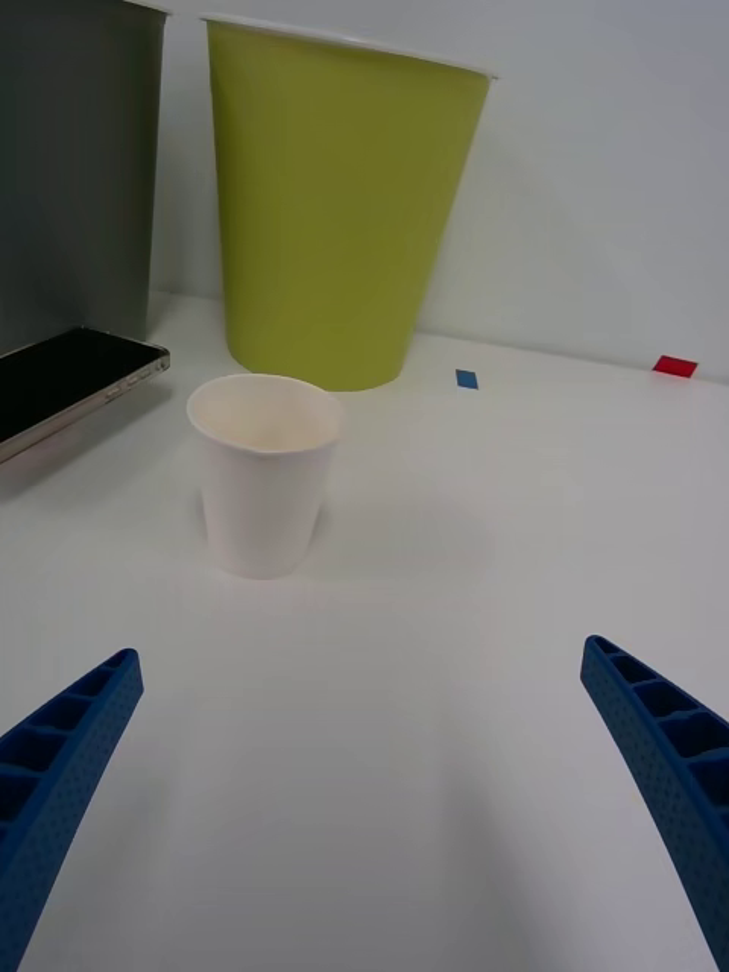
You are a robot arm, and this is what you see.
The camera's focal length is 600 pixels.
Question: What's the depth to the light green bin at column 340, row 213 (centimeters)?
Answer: 39.3 cm.

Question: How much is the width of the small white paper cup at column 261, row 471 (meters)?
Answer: 0.057 m.

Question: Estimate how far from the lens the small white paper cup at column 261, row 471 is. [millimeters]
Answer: 251 mm.

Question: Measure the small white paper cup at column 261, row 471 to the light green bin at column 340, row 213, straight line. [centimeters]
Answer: 22.8 cm.

